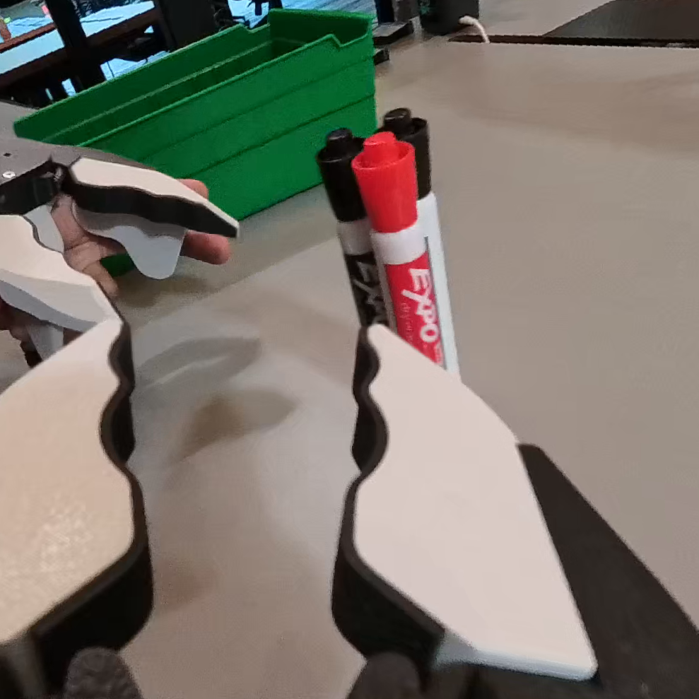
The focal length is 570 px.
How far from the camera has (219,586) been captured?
205 millimetres

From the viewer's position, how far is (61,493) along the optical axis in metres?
0.075

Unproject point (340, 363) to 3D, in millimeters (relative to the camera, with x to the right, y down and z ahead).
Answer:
(-8, 8, 291)

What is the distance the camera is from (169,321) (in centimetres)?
35.6

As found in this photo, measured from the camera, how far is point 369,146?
0.177 meters

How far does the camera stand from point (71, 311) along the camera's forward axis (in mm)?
203

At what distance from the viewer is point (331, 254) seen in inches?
14.89

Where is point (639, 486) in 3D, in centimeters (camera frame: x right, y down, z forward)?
(9.3, 4.7, 21.2)

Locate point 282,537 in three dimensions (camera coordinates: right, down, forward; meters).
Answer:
(-0.028, 0.073, 0.217)

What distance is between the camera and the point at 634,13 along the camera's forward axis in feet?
1.961

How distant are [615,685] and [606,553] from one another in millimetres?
19

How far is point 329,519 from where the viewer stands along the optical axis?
22.1cm

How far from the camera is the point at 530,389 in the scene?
0.834 ft
